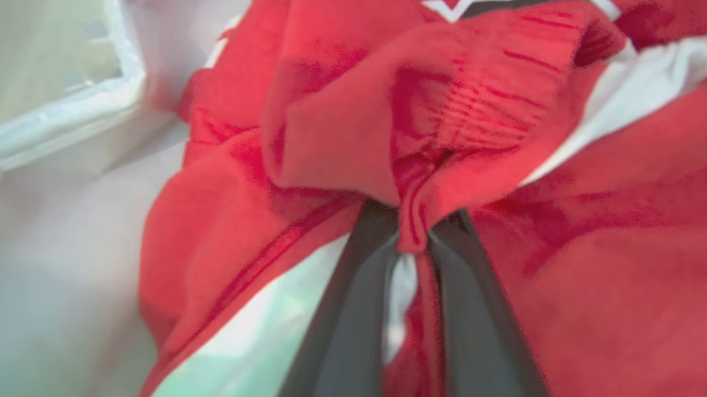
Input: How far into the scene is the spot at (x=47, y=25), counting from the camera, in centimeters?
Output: 20 cm
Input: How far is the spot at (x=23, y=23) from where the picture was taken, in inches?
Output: 8 in
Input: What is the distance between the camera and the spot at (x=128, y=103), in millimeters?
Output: 109 mm
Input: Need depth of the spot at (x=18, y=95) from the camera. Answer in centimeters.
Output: 21 cm
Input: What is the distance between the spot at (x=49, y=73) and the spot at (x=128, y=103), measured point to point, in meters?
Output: 0.14 m
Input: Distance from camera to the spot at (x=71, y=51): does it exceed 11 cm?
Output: yes
